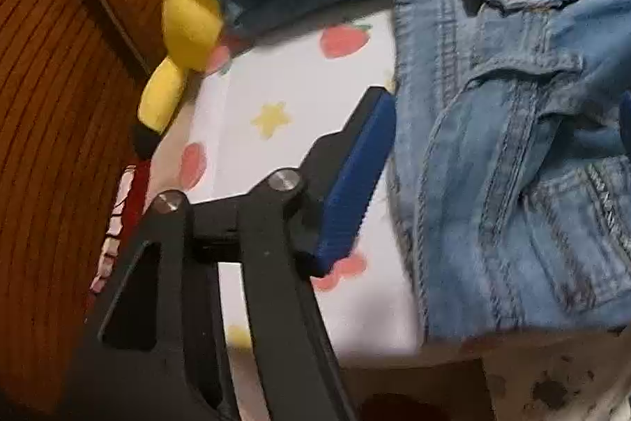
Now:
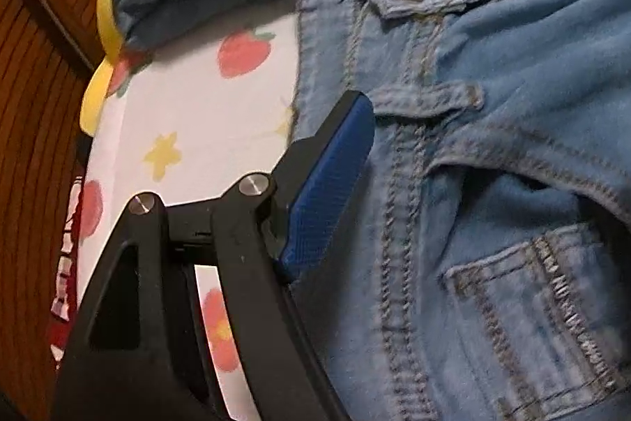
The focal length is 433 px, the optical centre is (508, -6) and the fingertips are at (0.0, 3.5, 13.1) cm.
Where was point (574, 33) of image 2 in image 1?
out of view
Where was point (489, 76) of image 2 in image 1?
[583, 49]
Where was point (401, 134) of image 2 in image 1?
[520, 86]
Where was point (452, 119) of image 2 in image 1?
[558, 78]
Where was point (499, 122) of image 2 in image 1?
[592, 83]
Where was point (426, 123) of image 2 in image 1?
[539, 80]
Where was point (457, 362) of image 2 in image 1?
[529, 258]
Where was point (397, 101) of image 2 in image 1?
[517, 60]
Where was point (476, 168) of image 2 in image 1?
[571, 116]
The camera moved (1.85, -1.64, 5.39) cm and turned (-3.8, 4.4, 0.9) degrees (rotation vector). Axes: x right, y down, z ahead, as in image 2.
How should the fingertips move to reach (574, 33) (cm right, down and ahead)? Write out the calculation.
Same point in image 1: out of view, so can't triangulate
Depth ~ 17.8 cm
Right of the camera = (x - centre x) * depth / focal length = (574 - 508) * 17.8 / 433 = 2.7 cm
Down from the camera = (y - centre y) * depth / focal length = (33 - (-6)) * 17.8 / 433 = 1.6 cm
From the fingertips = (right, down, depth) - fingertips = (2.7, 1.6, 17.8) - (0.0, 3.5, 13.1) = (2.7, -1.9, 4.7) cm
Between the fingers? no
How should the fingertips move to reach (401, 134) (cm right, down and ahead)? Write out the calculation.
Same point in image 1: (520, 86)
Lens distortion: too large to triangulate
Depth ~ 13.6 cm
Right of the camera ~ -3.5 cm
Down from the camera ~ 4.7 cm
From the fingertips = (right, down, depth) - fingertips = (-3.5, 4.7, 13.6) - (0.0, 3.5, 13.1) = (-3.5, 1.2, 0.5) cm
Between the fingers? maybe
